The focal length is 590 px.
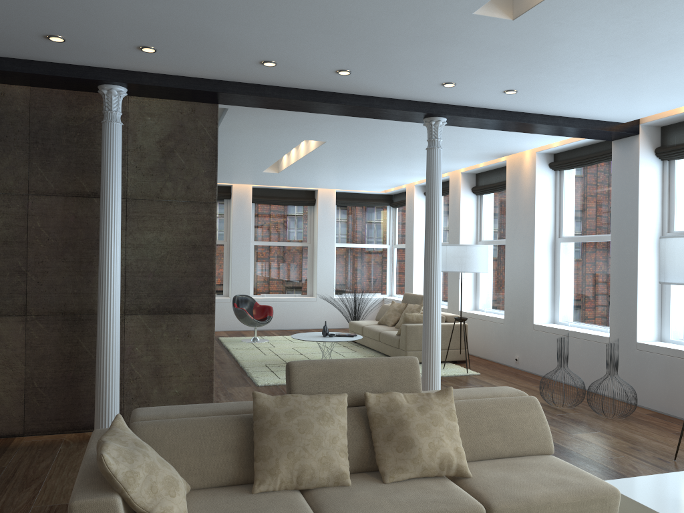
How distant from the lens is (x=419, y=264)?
11.8m

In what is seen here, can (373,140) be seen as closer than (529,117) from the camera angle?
No

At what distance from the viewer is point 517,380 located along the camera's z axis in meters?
7.55

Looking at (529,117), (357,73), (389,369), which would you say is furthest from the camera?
(529,117)

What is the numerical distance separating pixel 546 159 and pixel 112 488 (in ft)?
23.6

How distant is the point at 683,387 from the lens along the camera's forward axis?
575 centimetres

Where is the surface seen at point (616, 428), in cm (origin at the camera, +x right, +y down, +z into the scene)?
(251, 157, 542)

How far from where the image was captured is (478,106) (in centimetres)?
569

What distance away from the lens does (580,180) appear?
7.72 metres

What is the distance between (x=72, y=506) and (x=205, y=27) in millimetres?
2917

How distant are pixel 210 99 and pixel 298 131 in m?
1.83

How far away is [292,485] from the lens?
2860 mm

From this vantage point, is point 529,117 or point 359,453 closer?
point 359,453

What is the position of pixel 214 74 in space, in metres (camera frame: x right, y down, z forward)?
(-1.04, -1.48, 4.82)

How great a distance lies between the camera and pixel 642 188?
6.34 meters

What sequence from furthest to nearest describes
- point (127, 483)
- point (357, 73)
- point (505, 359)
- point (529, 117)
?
1. point (505, 359)
2. point (529, 117)
3. point (357, 73)
4. point (127, 483)

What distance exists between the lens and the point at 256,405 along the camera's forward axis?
3.02m

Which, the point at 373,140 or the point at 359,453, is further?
the point at 373,140

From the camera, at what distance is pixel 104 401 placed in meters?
4.80

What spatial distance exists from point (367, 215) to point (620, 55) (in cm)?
934

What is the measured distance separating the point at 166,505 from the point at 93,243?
323cm

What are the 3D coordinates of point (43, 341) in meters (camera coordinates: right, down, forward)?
(-2.49, 0.71, 4.95)

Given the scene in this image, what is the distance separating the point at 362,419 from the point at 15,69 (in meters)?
3.69
